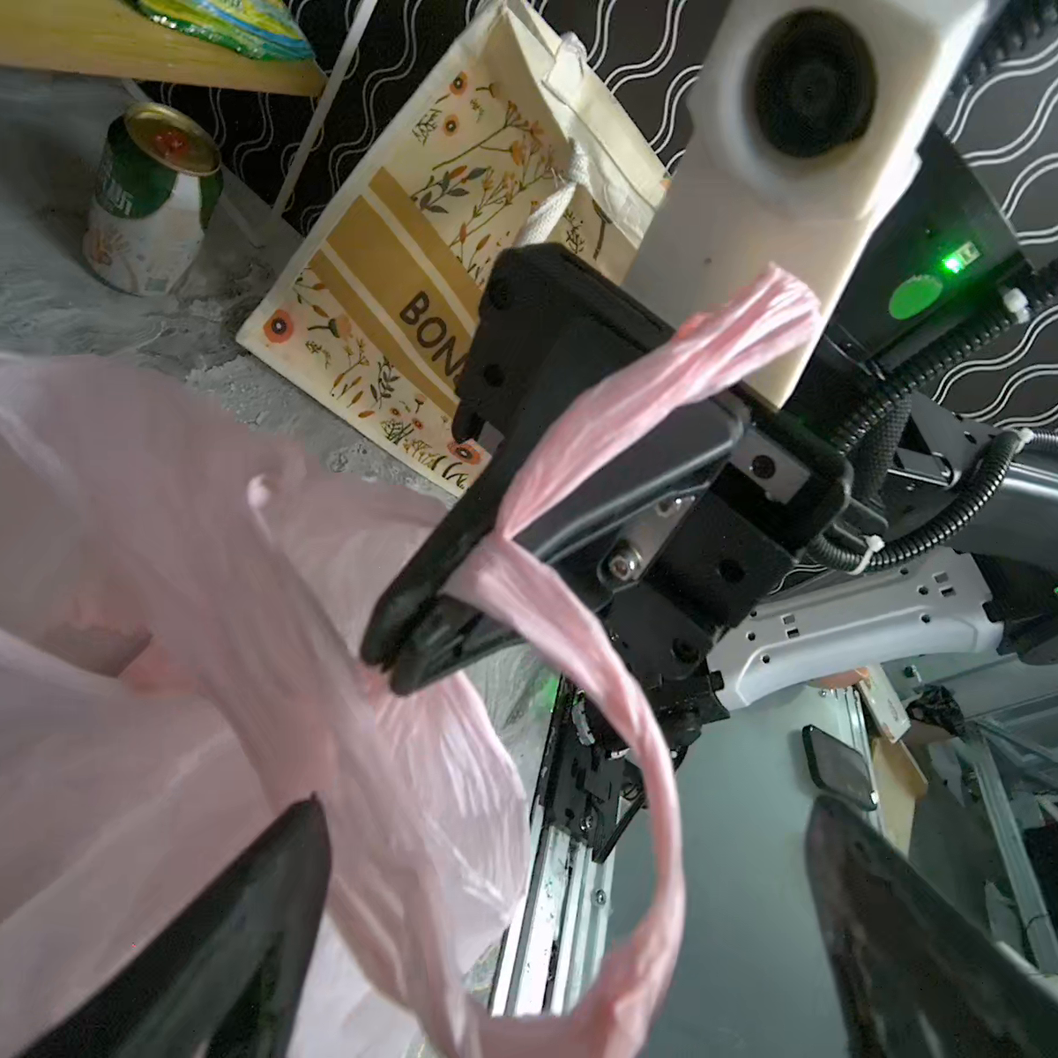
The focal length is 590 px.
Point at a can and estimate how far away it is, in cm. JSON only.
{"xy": [160, 167], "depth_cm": 37.3}
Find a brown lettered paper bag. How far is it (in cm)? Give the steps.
Position in the image: (361, 324)
Endpoints: (345, 419), (595, 75)
Apparent size = √((595 - 345)² + (419 - 75)²) = 425 px
Actual size ≈ 35.0 cm
Distance = focal length · actual size / apparent size = 590 · 35.0 / 425 = 48.6 cm
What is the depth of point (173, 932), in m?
0.07
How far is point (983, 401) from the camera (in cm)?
60.7
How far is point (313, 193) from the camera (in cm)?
62.0
